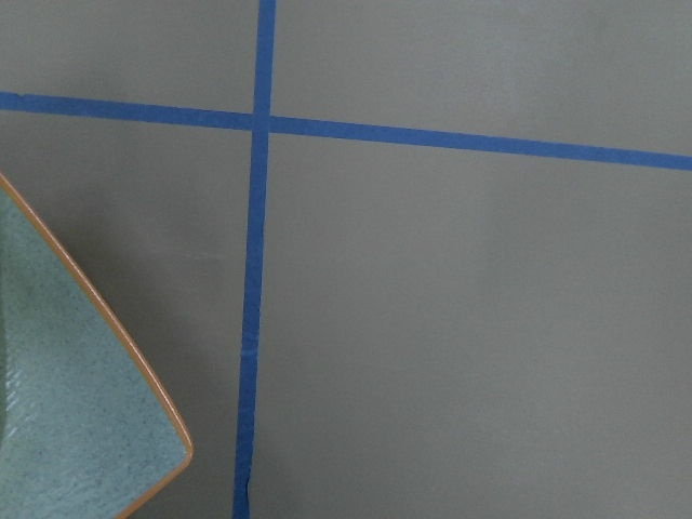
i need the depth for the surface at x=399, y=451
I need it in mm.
315 millimeters.

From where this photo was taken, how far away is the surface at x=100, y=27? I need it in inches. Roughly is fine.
11 inches.

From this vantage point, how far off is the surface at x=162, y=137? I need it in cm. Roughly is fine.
29 centimeters.

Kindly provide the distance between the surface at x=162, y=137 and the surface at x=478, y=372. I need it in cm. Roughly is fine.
24 centimeters.

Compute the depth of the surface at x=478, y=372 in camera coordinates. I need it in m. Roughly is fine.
0.32 meters.

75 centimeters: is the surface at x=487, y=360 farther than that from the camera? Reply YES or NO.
NO.

